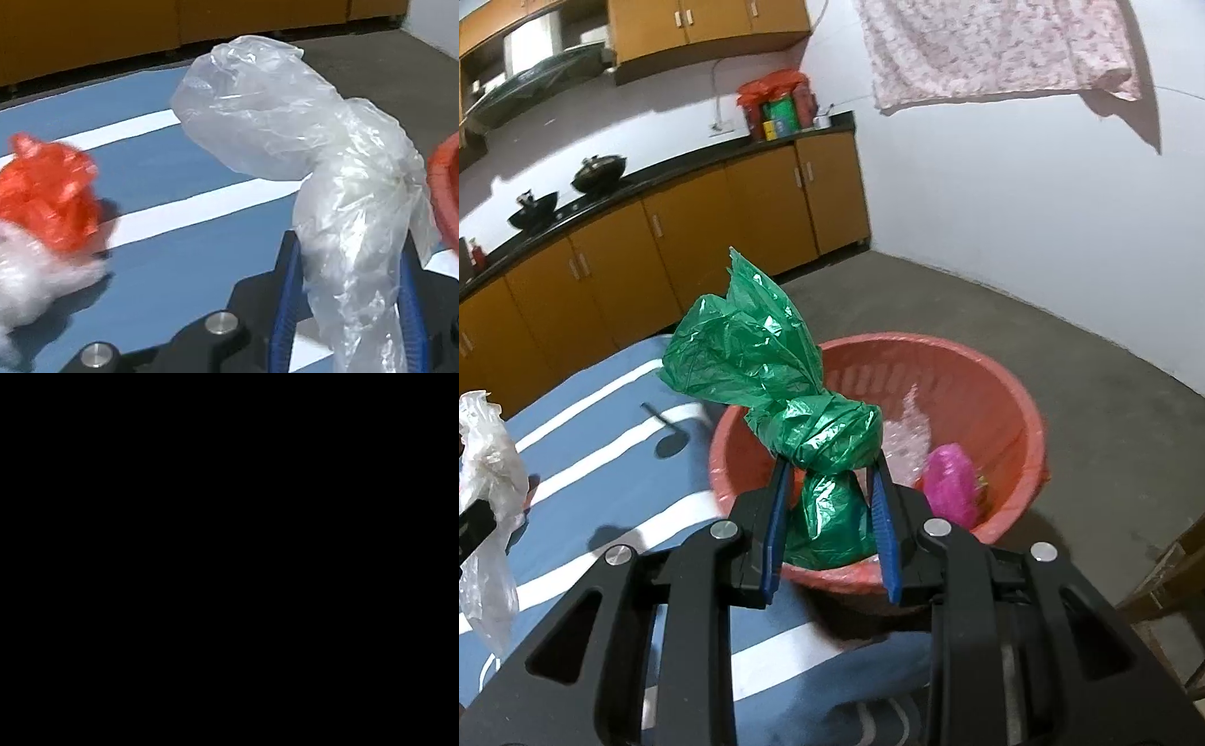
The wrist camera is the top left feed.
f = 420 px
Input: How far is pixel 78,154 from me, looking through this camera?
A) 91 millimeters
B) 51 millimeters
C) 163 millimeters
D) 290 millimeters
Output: D)
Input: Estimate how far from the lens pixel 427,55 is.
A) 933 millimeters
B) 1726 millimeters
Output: B)
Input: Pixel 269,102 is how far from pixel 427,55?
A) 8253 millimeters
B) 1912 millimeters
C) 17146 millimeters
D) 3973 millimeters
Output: B)
